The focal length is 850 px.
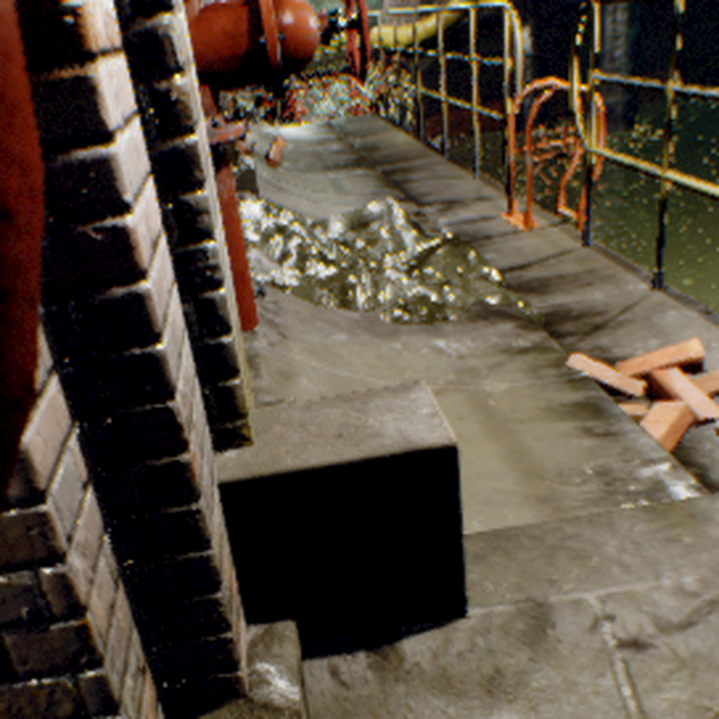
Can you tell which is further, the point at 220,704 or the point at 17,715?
the point at 220,704

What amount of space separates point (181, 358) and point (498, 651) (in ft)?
3.07

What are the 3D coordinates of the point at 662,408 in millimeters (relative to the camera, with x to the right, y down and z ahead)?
(1079, 207, 3206)

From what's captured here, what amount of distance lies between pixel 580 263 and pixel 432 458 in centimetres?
384

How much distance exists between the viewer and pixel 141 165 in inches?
57.1

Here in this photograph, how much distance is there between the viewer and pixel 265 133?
11.4 meters

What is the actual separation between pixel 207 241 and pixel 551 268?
392 centimetres

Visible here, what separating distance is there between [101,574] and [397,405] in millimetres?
868

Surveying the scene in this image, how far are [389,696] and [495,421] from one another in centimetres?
154

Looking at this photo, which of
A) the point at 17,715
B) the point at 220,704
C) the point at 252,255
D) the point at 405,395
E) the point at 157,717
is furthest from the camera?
the point at 252,255

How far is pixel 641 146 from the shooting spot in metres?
20.0

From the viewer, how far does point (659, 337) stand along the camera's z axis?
4.10 m

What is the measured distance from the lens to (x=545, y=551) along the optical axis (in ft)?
6.89

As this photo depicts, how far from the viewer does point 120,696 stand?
1.20 meters

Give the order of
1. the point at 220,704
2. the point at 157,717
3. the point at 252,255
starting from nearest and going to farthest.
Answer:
1. the point at 157,717
2. the point at 220,704
3. the point at 252,255

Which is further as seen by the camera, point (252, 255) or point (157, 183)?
point (252, 255)

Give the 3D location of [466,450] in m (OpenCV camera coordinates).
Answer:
(0.35, 0.32, 2.88)

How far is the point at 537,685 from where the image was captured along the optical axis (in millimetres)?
1743

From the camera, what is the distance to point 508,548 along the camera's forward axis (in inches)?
83.7

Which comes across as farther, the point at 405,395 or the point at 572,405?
the point at 572,405

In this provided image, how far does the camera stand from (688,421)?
3.19 m

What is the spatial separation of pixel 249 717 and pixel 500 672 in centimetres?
58

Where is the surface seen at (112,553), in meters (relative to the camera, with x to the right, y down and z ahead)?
(-0.41, 0.32, 1.34)
